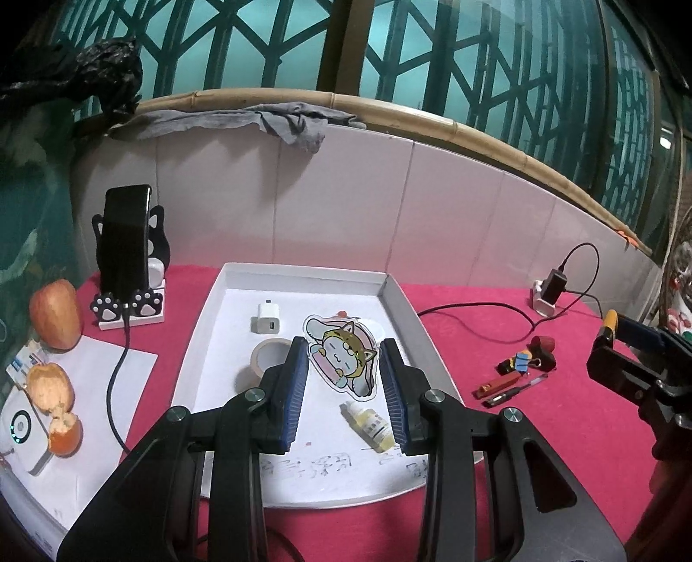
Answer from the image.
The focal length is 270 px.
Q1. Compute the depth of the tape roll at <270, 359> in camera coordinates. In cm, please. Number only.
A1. 23

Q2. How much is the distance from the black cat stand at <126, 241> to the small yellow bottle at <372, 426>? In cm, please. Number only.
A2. 36

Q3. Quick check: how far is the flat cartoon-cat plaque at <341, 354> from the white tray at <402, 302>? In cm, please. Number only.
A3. 26

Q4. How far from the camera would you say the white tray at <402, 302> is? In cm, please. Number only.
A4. 36

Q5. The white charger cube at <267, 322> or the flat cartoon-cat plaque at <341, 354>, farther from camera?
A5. white charger cube

